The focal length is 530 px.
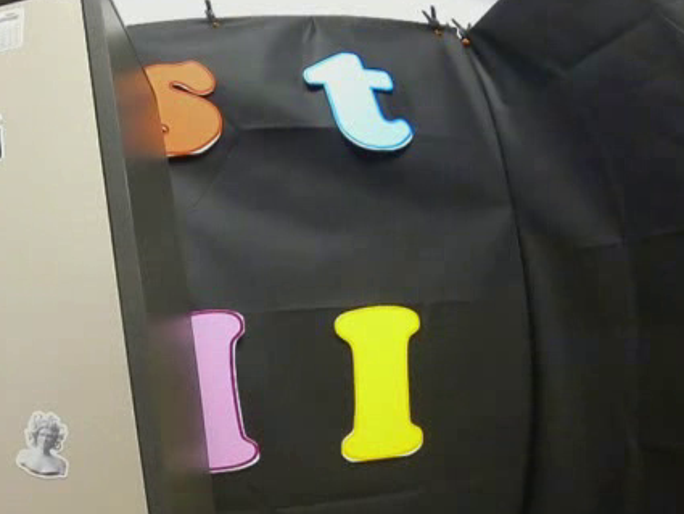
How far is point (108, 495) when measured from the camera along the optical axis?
246mm

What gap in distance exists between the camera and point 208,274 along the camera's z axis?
24.53 inches

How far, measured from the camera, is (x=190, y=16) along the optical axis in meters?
0.73

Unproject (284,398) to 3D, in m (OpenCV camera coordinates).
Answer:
(-0.067, 0.194, 0.605)

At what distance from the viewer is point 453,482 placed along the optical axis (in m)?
0.62

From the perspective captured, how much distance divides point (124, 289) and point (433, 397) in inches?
18.71

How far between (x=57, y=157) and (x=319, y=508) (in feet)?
1.79

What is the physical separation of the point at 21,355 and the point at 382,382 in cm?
46.5

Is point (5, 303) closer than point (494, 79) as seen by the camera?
Yes

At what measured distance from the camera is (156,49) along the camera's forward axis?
2.279ft

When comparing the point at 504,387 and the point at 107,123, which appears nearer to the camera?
the point at 107,123

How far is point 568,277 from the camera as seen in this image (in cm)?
62.1

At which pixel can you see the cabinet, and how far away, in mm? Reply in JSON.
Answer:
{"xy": [152, 416], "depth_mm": 263}

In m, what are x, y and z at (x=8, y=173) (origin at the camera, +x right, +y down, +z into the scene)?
(-0.197, -0.069, 0.270)

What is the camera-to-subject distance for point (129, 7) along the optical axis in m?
0.73

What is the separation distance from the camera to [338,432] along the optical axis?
0.61m

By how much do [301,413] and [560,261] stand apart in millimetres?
400
